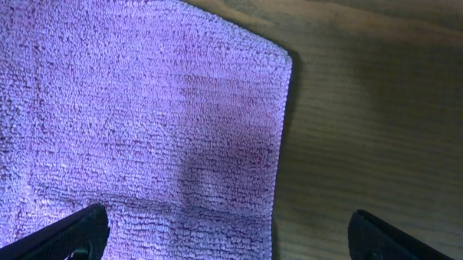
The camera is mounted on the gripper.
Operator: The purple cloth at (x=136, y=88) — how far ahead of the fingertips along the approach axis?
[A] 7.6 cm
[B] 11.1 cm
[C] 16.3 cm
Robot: A
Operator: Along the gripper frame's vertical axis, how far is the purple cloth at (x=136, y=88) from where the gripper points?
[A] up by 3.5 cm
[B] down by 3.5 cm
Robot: A
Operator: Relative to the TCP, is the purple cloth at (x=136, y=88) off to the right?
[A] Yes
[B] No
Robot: B
